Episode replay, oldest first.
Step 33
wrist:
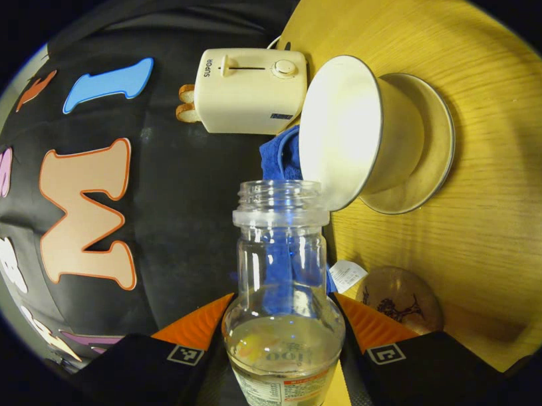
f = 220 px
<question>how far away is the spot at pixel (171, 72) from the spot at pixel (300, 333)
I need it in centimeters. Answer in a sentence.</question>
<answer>The straight-line distance between the spot at pixel (300, 333) and the spot at pixel (171, 72) is 61.2cm.</answer>
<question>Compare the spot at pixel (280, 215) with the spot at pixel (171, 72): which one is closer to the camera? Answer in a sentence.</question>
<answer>Looking at the spot at pixel (280, 215) and the spot at pixel (171, 72), what sits nearer the lens is the spot at pixel (280, 215).</answer>
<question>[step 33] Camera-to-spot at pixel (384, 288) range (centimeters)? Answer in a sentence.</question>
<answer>From where the picture was taken, the spot at pixel (384, 288) is about 14.0cm away.</answer>
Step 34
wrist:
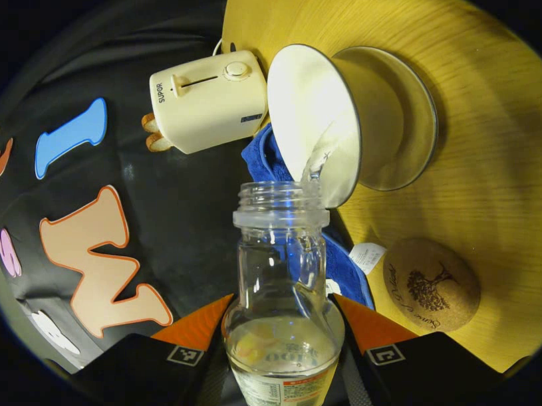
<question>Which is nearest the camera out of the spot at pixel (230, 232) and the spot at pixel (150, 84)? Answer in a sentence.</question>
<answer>Looking at the spot at pixel (230, 232) and the spot at pixel (150, 84), what sits nearer the lens is the spot at pixel (150, 84).</answer>
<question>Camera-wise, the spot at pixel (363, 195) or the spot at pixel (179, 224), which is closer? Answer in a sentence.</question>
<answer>From the camera's viewpoint, the closer of the spot at pixel (363, 195) and the spot at pixel (179, 224) is the spot at pixel (363, 195).</answer>
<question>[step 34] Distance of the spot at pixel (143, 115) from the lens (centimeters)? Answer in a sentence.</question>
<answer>From the lens, the spot at pixel (143, 115) is about 39.9cm away.</answer>
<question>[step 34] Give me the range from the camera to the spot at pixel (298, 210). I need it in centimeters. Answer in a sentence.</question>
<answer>From where the picture was taken, the spot at pixel (298, 210) is about 8.5cm away.</answer>
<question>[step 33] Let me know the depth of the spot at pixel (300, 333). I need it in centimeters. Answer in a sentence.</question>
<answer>From the lens, the spot at pixel (300, 333) is about 7.3cm away.</answer>
